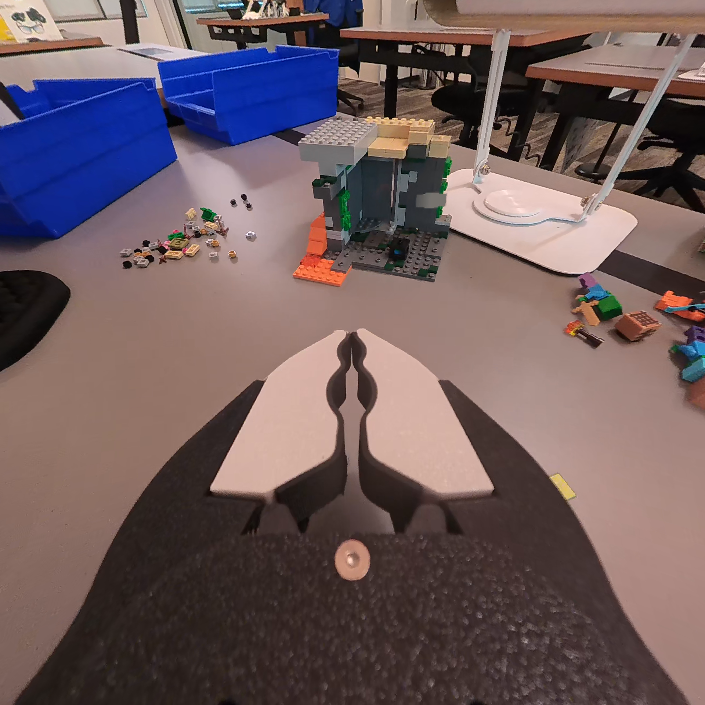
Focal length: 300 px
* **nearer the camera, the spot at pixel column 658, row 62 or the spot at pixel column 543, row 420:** spot at pixel column 543, row 420
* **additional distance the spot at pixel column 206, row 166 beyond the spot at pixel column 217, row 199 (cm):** 8.5
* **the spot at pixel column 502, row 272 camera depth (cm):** 27.7
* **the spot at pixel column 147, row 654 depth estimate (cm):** 4.0
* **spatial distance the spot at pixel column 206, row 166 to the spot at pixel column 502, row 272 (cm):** 49.2
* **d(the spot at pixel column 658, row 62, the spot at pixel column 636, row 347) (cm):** 165.8
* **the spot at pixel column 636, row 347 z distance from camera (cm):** 21.4
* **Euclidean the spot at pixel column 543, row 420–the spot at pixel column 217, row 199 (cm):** 44.8
